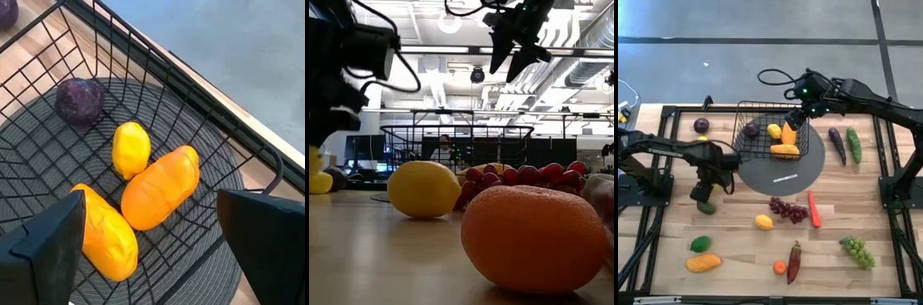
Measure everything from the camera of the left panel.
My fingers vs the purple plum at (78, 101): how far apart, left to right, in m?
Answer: Left 0.073 meters
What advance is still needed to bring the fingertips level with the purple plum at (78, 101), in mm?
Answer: 248 millimeters
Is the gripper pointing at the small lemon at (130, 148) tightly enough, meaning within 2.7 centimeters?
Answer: No
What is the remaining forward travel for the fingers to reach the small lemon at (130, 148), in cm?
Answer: 20.9 centimeters
